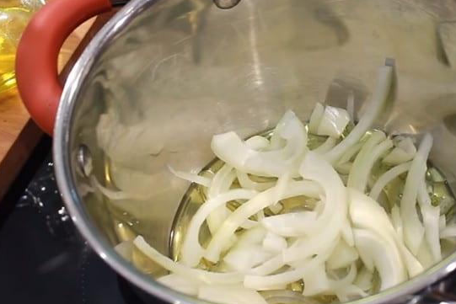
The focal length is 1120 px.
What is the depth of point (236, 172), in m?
0.55
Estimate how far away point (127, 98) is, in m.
0.52
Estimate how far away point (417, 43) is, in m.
0.53
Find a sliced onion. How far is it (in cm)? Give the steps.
Position in the image: (411, 195)
Endpoints: (410, 251), (426, 134)
Span in pixels = √((426 - 410)² + (251 - 134)²) = 118 px
Physical span ≈ 5.5 cm
Depth = focal length · physical span / span in pixels = 1120 · 5.5 / 118 = 52.2 cm
